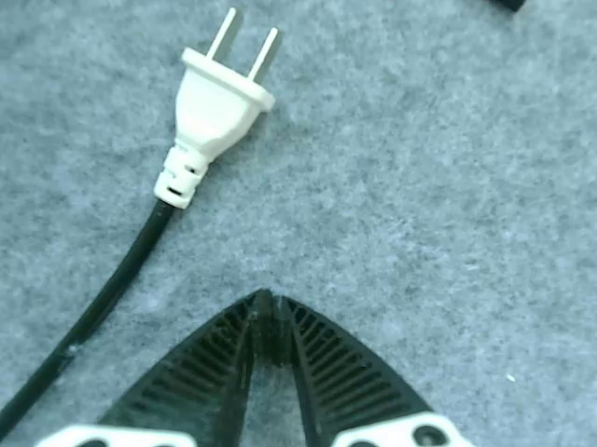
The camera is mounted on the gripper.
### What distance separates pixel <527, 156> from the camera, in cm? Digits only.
12.2

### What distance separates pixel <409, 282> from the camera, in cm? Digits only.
12.0

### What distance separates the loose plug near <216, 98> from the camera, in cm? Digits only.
10.7

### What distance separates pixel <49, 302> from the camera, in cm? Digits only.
11.7

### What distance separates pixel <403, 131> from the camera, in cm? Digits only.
12.1

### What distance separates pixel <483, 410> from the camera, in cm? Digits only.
12.0

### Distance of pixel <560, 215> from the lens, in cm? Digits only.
12.2

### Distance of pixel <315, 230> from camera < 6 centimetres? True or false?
false

